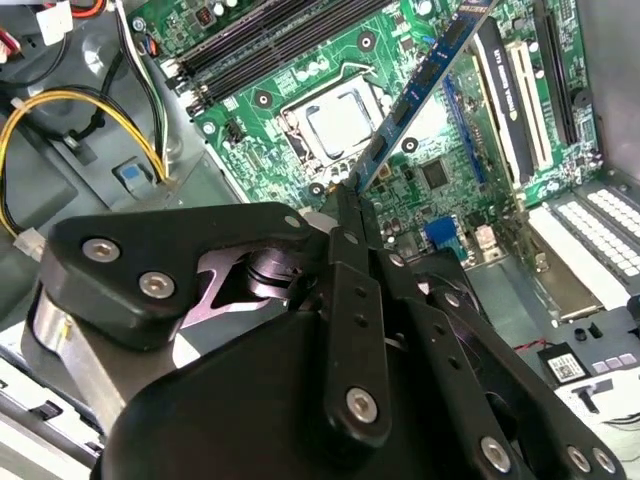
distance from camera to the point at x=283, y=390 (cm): 6.7
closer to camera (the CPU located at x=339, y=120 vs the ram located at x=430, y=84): ram
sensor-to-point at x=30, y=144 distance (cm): 27.2
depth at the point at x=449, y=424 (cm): 6.8
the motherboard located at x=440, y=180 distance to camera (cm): 29.4
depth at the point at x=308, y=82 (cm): 25.8
